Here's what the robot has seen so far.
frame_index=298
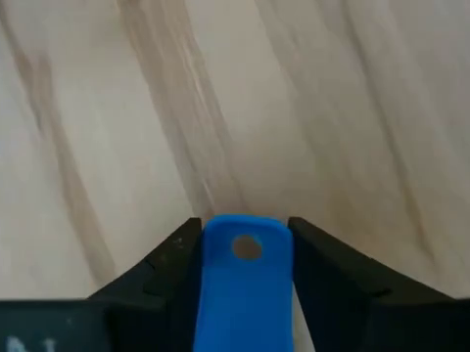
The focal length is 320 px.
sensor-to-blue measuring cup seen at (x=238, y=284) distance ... 10.4 centimeters
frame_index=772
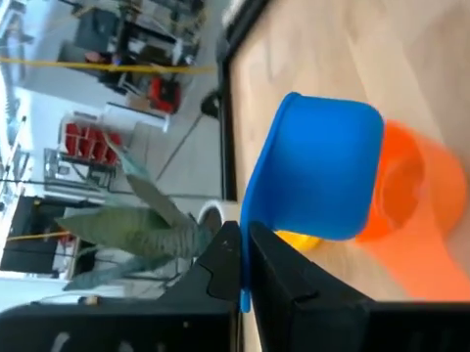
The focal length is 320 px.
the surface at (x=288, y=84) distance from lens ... 45.3 centimeters
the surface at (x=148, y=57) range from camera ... 353.8 centimeters
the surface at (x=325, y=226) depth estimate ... 12.7 centimeters
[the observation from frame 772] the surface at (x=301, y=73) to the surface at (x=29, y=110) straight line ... 422.9 centimeters
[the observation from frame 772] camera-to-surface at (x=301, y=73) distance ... 42.8 centimeters
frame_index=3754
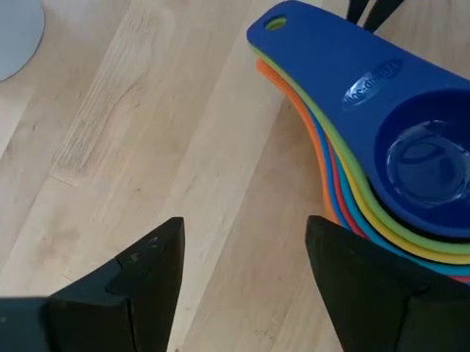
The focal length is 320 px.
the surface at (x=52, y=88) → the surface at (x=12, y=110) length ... 3.9 centimeters
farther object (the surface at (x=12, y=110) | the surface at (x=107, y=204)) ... the surface at (x=12, y=110)
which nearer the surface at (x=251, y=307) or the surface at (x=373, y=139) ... the surface at (x=373, y=139)
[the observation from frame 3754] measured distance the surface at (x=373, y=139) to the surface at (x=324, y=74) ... 3.5 centimeters
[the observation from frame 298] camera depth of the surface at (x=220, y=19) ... 11.3 centimeters
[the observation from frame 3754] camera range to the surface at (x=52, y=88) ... 24.2 centimeters
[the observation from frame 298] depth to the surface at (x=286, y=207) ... 11.4 centimeters
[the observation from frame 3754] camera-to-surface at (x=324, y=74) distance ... 13.7 centimeters
